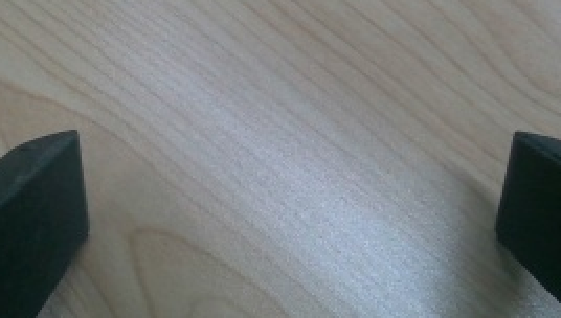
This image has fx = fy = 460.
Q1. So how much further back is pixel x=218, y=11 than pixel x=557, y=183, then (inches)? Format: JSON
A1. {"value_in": 1.9}

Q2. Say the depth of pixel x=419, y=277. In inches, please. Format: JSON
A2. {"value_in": 3.9}

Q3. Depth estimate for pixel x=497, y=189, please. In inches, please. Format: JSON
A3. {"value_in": 4.2}

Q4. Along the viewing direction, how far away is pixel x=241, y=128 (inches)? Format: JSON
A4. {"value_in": 4.3}

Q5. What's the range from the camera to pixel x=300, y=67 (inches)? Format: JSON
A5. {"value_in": 4.6}

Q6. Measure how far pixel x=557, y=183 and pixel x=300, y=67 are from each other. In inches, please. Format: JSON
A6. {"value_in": 2.5}

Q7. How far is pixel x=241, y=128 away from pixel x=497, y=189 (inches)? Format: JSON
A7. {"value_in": 2.4}

